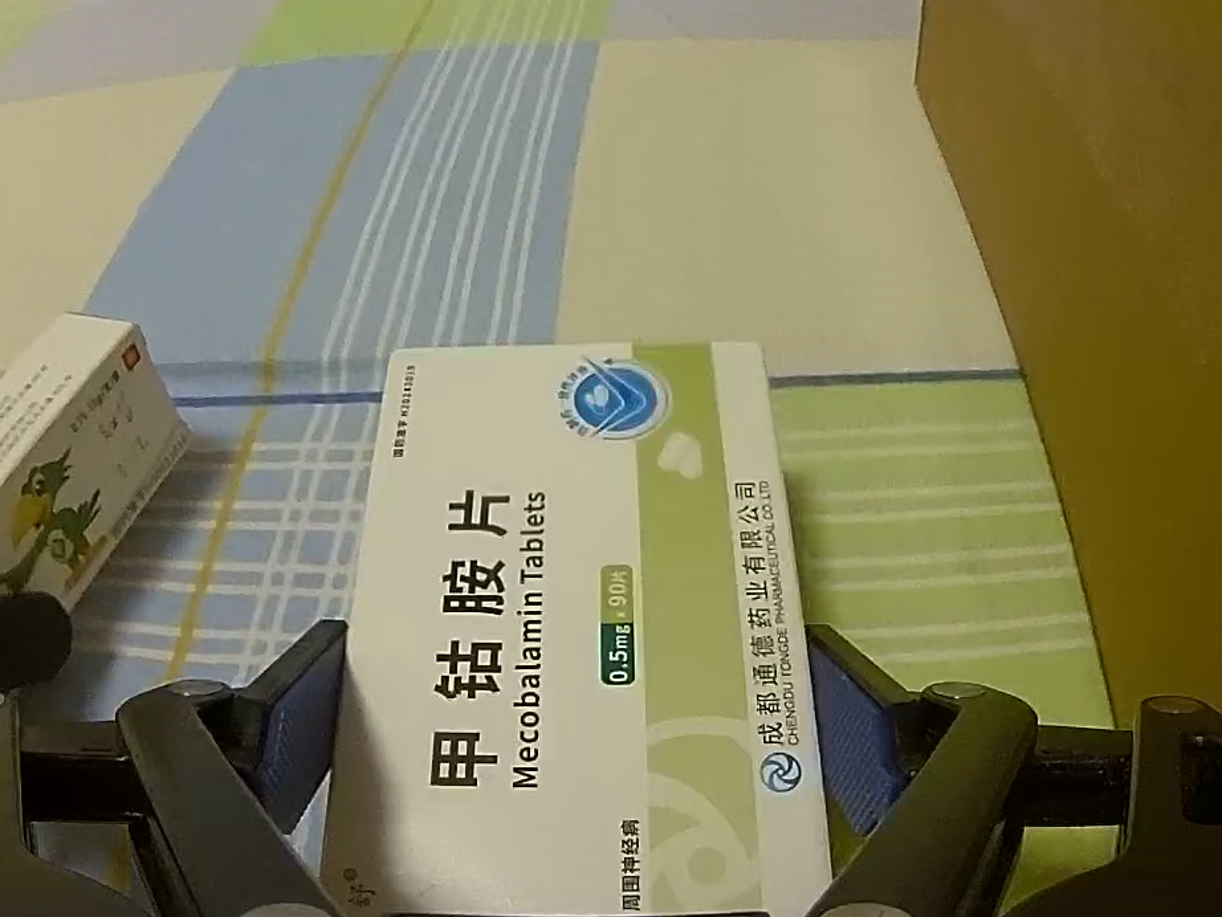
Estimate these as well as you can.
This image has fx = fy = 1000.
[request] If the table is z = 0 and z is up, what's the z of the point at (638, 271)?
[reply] 0.000 meters
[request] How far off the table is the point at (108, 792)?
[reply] 0.092 meters
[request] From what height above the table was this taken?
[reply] 0.176 meters
